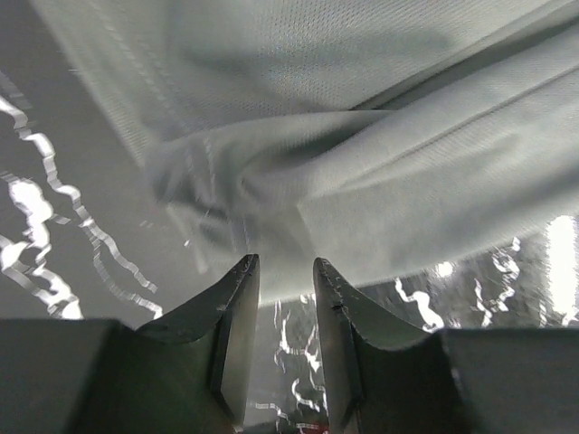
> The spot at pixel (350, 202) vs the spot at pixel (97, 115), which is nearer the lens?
the spot at pixel (97, 115)
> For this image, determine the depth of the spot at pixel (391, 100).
approx. 5.5 inches
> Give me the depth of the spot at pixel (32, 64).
approx. 5.0 inches
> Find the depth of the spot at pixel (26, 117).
approx. 5.4 inches
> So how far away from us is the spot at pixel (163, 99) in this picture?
approx. 5.1 inches
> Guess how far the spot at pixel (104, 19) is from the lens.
approx. 4.6 inches
